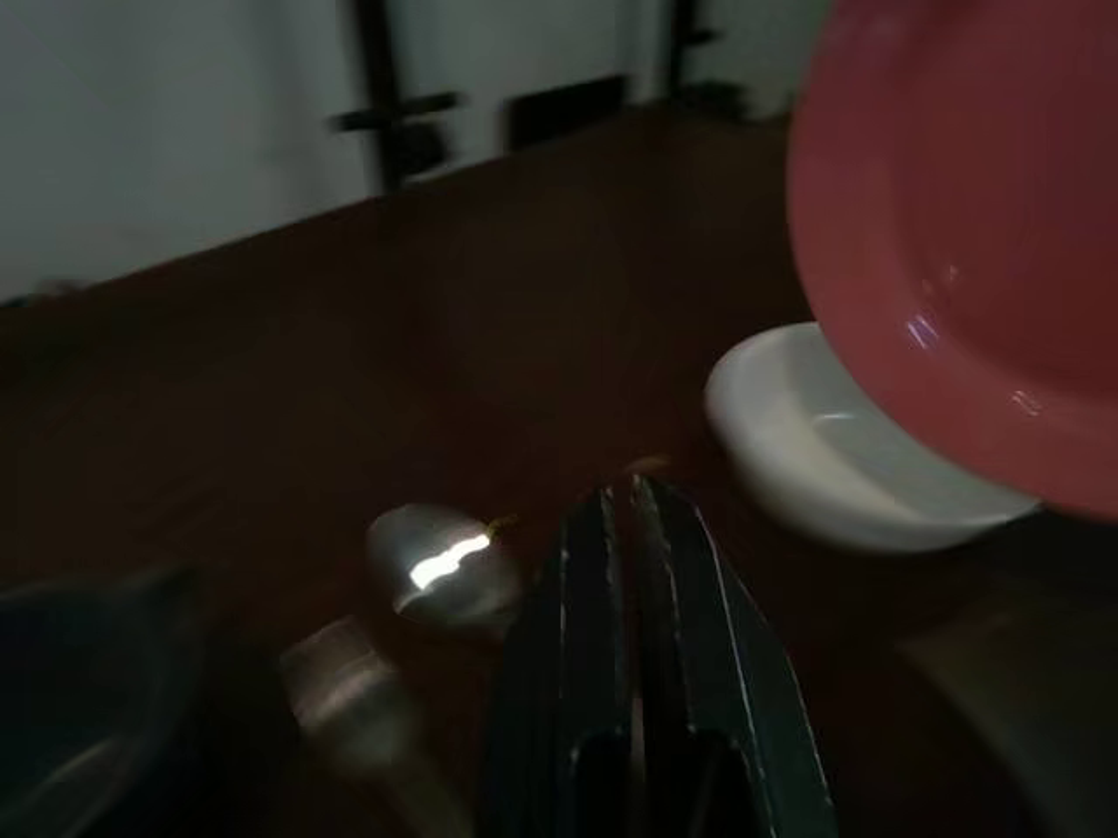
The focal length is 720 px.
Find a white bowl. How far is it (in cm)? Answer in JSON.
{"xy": [828, 463], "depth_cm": 31.7}
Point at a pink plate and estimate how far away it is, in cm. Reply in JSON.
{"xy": [952, 184], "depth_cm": 23.2}
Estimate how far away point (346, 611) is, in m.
0.271
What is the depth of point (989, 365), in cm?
23.9
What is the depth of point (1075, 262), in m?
0.215
